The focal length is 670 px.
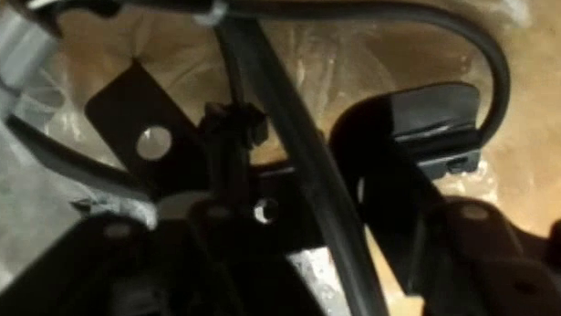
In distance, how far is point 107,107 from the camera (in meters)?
0.171

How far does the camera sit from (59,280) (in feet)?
0.334

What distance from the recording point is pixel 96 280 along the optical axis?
10.3 centimetres

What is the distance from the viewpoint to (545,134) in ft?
0.642

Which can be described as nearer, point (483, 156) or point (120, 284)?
point (120, 284)

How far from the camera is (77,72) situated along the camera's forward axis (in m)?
0.193

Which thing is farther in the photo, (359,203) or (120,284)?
(359,203)

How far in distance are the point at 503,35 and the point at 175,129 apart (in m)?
0.082

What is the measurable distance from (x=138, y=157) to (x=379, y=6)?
0.069 meters

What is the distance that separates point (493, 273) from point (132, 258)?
56mm

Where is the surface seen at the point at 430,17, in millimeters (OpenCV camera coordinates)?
(35, -33, 162)

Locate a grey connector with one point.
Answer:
(7, 46)

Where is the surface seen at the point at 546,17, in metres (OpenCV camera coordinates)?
(0.060, -0.032, 0.161)

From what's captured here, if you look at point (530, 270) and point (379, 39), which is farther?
point (379, 39)

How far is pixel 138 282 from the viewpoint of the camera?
11.3cm

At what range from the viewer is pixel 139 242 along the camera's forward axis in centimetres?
11.5

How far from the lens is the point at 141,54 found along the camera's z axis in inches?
7.45

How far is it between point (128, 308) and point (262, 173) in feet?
0.195
